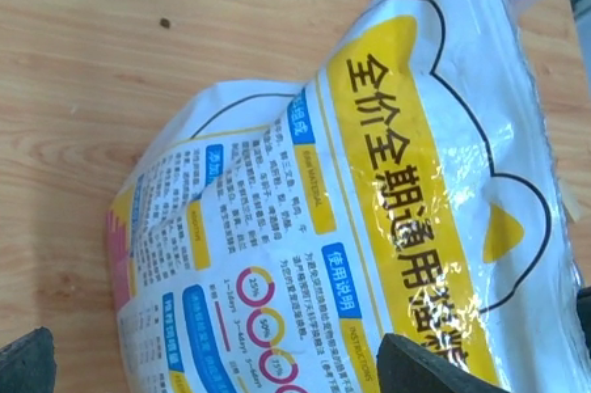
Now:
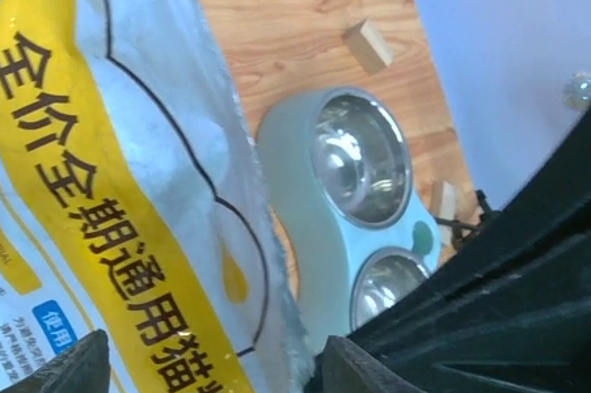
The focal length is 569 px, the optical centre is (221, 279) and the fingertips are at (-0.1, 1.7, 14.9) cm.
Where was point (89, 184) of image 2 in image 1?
[401, 151]
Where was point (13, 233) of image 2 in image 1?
[330, 184]
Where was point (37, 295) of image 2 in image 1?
[330, 236]
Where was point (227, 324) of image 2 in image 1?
[476, 280]
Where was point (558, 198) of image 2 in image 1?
out of view
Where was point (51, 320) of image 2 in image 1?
[334, 258]
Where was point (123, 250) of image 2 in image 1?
[407, 211]
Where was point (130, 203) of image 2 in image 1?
[425, 172]
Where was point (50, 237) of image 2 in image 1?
[356, 191]
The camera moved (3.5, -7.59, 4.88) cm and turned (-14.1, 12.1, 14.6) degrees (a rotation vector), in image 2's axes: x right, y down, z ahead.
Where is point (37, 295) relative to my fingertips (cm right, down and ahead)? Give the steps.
Match in image 1: (330, 236)
Lens distortion: small
With the camera's turn undone = (330, 236) rotated by (14.1, -12.1, -14.6) degrees = (179, 80)
Parallax in y = 80 - 295 = -215 px
Pixels from centre = 80 - 279 = -199 px
Depth = (focal length · move down - pixels from centre · move ahead) / parallax = (569 · (-7.59) - (-199) · 4.88) / (-215) = (-4318.71 - (-971.12)) / (-215) = -3347.59 / (-215) = 15.6 cm
Right of the camera = (x - centre x) · depth / focal length = (37 - 221) · 15.6 / 569 = -5.0 cm
Down from the camera = (y - centre y) · depth / focal length = (295 - 279) · 15.6 / 569 = 0.4 cm
From the fingertips = (right, down, depth) - fingertips = (-5.0, 0.4, 15.6) - (-0.1, 1.7, 14.9) = (-4.9, -1.3, 0.7) cm
Between the fingers? maybe
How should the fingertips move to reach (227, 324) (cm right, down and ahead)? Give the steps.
Match in image 1: (476, 280)
Lens distortion: small
With the camera's turn undone = (476, 280) rotated by (14.1, -12.1, -14.6) degrees = (325, 94)
Parallax in y = 94 - 324 = -230 px
Pixels from centre = 94 - 279 = -185 px
Depth = (focal length · move down - pixels from centre · move ahead) / parallax = (569 · (-7.59) - (-185) · 4.88) / (-230) = (-4318.71 - (-902.8)) / (-230) = -3415.91 / (-230) = 14.9 cm
Right of the camera = (x - centre x) · depth / focal length = (227 - 221) · 14.9 / 569 = 0.2 cm
Down from the camera = (y - centre y) · depth / focal length = (324 - 279) · 14.9 / 569 = 1.2 cm
From the fingertips = (right, down, depth) - fingertips = (0.2, 1.2, 14.9) - (-0.1, 1.7, 14.9) = (0.3, -0.5, 0.0) cm
Between the fingers? yes
